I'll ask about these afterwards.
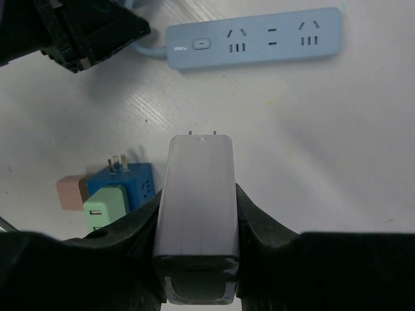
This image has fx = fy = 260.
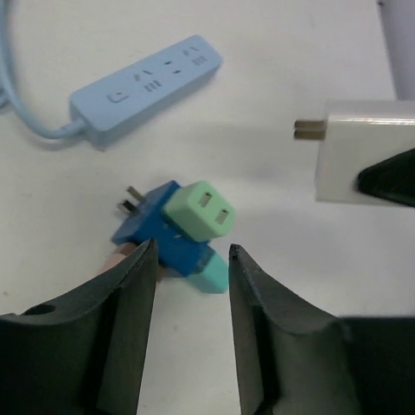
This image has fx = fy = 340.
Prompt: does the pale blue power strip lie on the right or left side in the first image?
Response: right

